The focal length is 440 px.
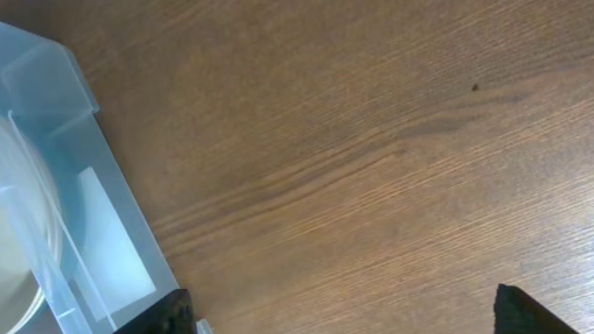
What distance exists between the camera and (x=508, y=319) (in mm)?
84

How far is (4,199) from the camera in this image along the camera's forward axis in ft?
0.895

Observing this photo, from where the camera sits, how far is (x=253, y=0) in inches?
13.93

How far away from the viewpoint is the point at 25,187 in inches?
11.38

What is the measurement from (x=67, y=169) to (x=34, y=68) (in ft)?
0.293

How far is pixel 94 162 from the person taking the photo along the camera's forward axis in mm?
400

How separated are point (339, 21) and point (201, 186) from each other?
0.177 meters

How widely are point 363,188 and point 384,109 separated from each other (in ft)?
0.209

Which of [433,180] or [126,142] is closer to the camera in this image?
[433,180]

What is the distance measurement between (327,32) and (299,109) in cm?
6.4

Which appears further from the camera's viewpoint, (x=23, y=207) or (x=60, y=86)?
(x=60, y=86)

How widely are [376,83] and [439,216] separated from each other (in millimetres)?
112

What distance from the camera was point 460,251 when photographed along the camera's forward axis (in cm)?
33.1

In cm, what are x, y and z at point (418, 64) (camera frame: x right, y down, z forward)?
(9.2, -7.7, 32.5)

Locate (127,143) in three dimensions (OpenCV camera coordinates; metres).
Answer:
(-0.145, -0.020, 0.395)

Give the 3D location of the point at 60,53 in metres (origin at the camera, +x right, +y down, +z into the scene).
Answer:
(-0.200, -0.097, 0.390)

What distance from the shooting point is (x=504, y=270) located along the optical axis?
0.324m

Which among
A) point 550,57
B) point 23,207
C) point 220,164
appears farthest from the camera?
point 220,164

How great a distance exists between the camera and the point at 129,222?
0.400 m

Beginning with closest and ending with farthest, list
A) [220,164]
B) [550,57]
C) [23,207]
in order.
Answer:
[23,207]
[550,57]
[220,164]

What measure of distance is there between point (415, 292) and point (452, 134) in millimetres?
127

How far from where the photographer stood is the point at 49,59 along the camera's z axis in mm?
381
